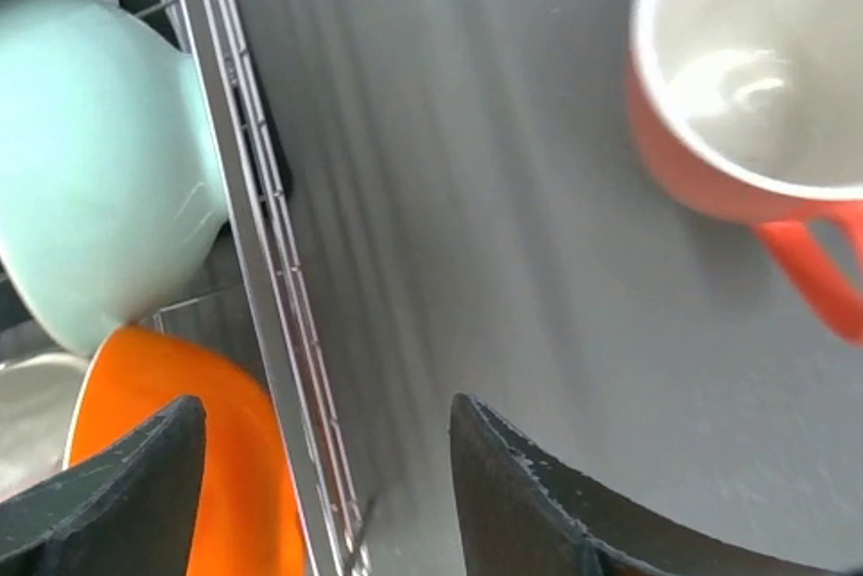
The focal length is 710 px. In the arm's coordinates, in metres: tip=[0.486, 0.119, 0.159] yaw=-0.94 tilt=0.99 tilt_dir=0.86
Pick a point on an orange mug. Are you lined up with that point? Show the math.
Orange mug: pixel (775, 76)
Spot straight below the gripper: (441, 392)
Offset right in the image ≈ 0.118 m
Offset up in the image ≈ 0.109 m
Image right, in the arm's axes = (cos(yaw), sin(yaw)) = (cos(-0.94), sin(-0.94)) = (0.590, -0.808)
Image up, in the arm's axes = (-sin(yaw), cos(yaw)) = (0.808, 0.590)
Move = offset right * image right + offset up * image up = 0.118 * (0.590, -0.808) + 0.109 * (0.808, 0.590) = (0.158, -0.031) m
New position = tip + move = (0.486, 0.119) + (0.158, -0.031) = (0.644, 0.088) m
Length of the move = sqrt(0.158^2 + (-0.031)^2) = 0.161 m
Lined up (within 0.02 m)? 0.161 >= 0.02, so no
